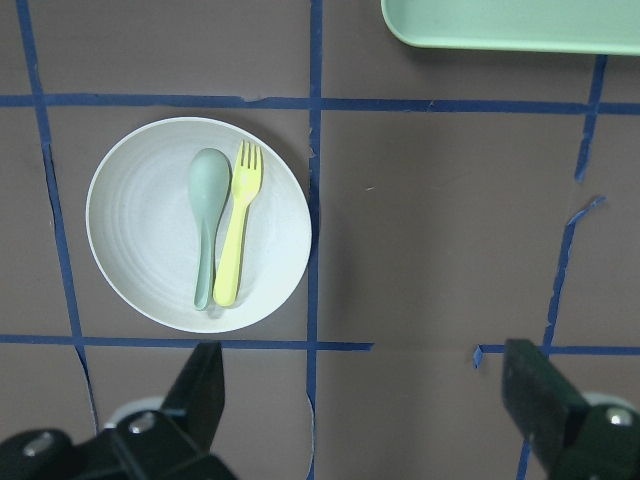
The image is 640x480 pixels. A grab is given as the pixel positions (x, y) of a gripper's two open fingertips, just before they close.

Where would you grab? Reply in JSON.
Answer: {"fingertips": [[175, 213], [264, 246]]}

